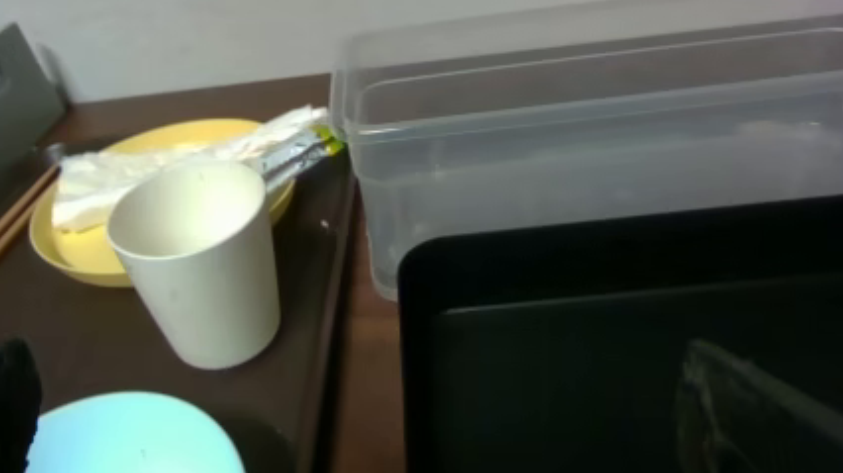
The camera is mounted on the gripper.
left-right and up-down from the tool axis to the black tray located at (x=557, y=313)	right 4.0 in, then down 5.1 in
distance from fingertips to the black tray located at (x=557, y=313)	9.8 in
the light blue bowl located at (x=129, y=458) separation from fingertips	7.8 in
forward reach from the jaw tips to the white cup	8.4 in
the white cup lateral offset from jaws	left 3.3 in
